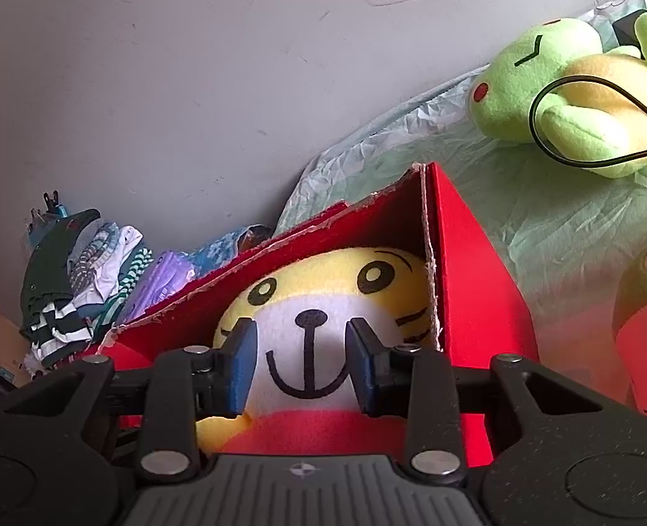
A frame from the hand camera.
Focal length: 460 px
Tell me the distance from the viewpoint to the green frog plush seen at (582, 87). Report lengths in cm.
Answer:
24.7
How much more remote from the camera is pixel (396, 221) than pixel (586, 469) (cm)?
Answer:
17.3
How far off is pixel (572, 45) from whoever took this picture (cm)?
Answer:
28.8
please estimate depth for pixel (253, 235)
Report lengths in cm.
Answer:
70.1
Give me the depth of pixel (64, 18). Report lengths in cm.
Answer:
57.2
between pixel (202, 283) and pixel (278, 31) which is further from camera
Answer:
pixel (278, 31)
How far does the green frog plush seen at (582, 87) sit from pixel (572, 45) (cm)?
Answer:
7.1
